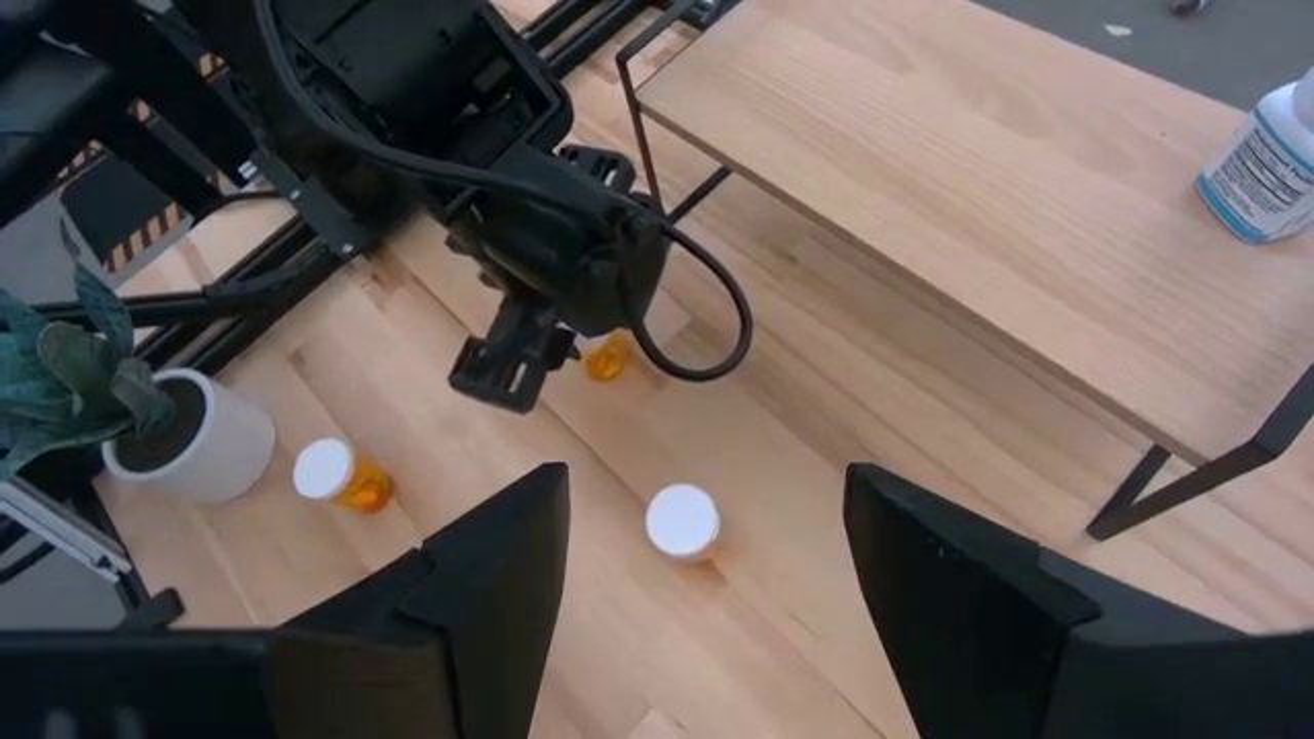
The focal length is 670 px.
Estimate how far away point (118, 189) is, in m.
2.106
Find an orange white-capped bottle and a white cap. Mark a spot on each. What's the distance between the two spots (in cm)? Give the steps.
Orange white-capped bottle: pixel (339, 479), depth ≈ 47.1 cm
White cap: pixel (682, 514), depth ≈ 41.7 cm
Difference in the image plane ≈ 24.1 cm
Depth difference = 47.1 - 41.7 = 5.4 cm
Distance = √(difference in the image plane² + depth difference²) = √(24.1² + 5.4²) = 24.7 cm
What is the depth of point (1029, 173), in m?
0.383
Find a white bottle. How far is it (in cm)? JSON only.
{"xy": [1257, 183], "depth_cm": 32.1}
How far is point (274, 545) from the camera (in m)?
0.535
